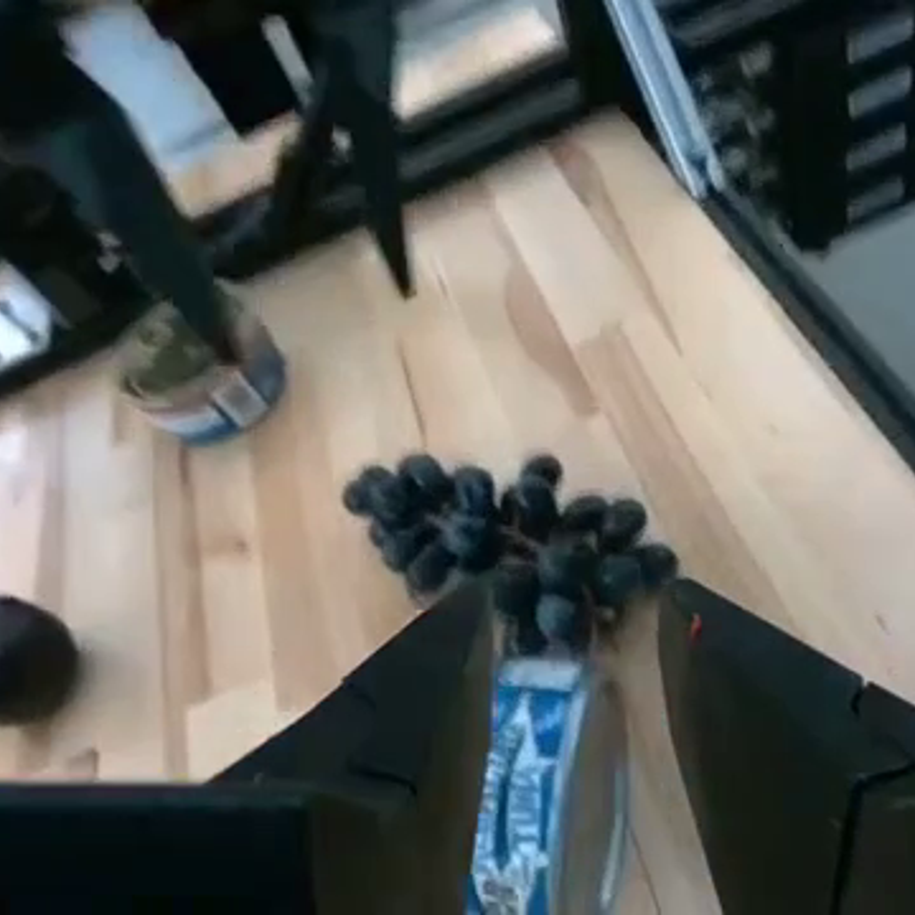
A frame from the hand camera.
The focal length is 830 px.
Q: Project the fingertip-to-tuna can at [202, 397] vector onto the approach axis: how long is it?
A: roughly 31.8 cm
Q: Is the dark fruit at [626, 512] positioned less than 10 cm from the arm's fingertips?
A: no
Q: Tell me if the tuna can at [202, 397] is further right than the fingers.
A: no
